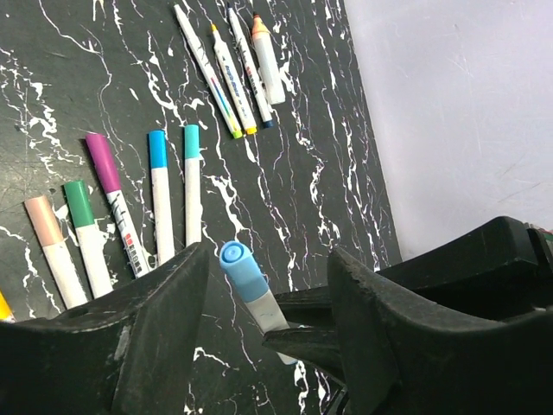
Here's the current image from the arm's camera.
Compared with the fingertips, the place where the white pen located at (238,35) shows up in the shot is higher.
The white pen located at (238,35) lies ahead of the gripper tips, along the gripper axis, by 0.288 m.
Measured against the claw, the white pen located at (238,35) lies left.
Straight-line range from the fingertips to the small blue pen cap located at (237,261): 0.021 m.
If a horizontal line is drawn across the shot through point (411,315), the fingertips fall above it.
